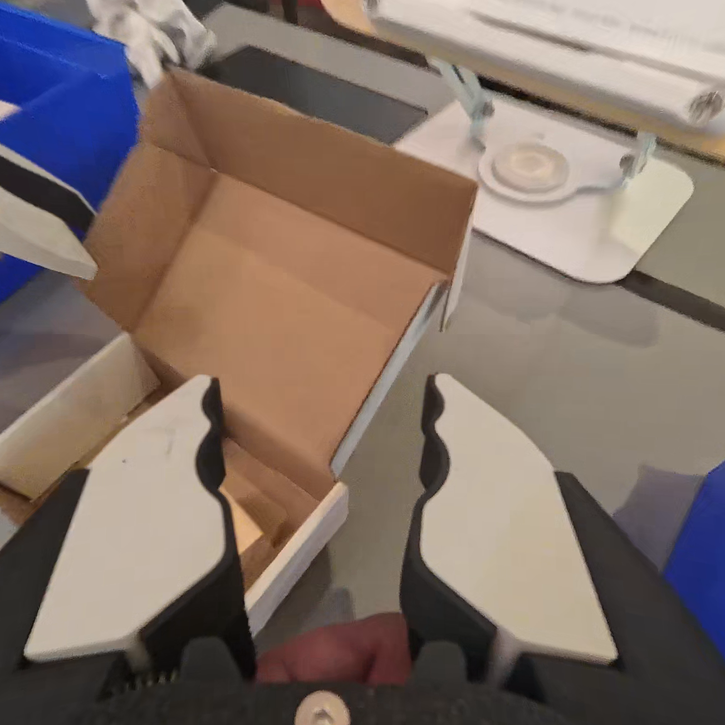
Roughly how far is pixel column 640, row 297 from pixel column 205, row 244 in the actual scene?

About 30cm.

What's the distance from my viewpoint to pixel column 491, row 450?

About 10cm.

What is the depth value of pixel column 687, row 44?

About 24cm.

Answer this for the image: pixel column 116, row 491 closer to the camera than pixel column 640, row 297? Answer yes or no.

Yes.

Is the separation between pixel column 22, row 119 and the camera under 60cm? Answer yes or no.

Yes.

